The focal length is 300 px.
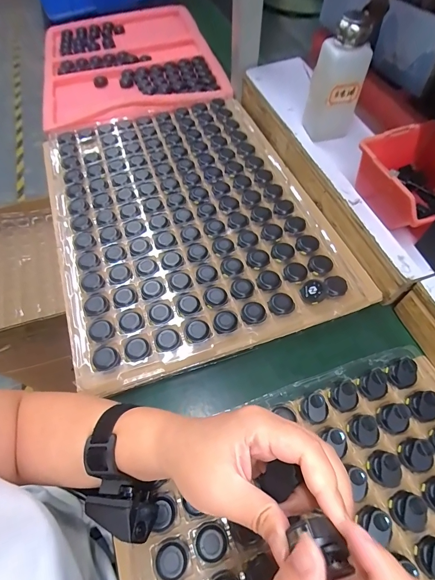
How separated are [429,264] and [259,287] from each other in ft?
0.630

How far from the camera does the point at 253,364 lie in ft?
1.179

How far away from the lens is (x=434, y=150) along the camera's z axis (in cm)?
40.1

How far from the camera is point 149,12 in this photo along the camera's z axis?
2.925ft

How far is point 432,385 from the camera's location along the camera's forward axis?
0.326 m

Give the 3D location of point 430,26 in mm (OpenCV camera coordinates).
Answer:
(263, -324, 416)

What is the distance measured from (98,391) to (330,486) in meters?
0.252

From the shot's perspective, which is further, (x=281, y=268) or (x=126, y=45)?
(x=126, y=45)

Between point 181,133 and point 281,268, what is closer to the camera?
point 281,268

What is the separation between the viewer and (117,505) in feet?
0.744

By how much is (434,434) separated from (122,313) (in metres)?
0.364

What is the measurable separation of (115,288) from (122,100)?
0.418 metres

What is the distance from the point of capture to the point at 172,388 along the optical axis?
0.354 meters

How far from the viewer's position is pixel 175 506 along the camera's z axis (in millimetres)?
268

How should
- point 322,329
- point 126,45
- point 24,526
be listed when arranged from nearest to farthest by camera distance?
1. point 24,526
2. point 322,329
3. point 126,45

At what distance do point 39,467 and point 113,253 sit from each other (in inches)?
10.54

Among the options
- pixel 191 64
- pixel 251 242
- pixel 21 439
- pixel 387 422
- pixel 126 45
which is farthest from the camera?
pixel 126 45

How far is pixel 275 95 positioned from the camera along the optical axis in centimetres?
53.2

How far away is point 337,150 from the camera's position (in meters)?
0.458

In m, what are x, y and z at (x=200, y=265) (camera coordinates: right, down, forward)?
(-0.023, -0.030, 0.406)

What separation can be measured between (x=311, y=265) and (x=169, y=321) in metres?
0.199

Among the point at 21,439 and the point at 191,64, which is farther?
the point at 191,64

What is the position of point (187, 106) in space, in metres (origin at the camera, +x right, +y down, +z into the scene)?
(-0.056, -0.337, 0.593)
